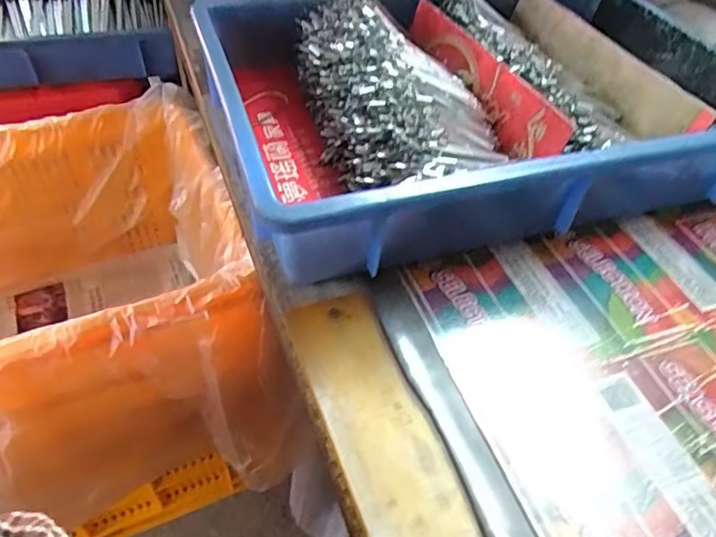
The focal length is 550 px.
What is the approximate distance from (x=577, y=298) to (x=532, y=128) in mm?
125

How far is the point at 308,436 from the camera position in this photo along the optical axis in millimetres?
613

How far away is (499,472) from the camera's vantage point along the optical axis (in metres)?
0.29

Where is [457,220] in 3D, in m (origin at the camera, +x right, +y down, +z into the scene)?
(0.065, -0.031, 0.360)

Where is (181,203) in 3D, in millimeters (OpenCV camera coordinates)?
(-214, -79, 676)

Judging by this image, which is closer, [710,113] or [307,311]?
[307,311]

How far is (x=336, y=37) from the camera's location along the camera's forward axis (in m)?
0.45

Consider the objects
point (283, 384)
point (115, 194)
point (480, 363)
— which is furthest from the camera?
point (115, 194)

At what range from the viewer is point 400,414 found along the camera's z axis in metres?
0.31

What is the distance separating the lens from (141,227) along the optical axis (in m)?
0.82

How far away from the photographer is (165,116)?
65.7 centimetres

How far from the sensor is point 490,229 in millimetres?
385

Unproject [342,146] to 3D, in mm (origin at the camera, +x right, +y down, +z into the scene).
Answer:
(-12, -93, 427)

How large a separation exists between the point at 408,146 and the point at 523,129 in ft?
0.32

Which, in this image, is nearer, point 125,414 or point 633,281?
point 633,281

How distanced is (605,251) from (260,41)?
1.122 feet

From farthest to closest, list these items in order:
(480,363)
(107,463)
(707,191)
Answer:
(107,463)
(707,191)
(480,363)

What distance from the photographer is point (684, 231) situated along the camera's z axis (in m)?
0.43

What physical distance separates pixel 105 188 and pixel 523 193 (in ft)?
1.96

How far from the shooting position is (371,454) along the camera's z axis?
28.9 cm

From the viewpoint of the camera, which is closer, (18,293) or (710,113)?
(710,113)

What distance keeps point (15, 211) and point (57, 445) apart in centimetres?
30.7
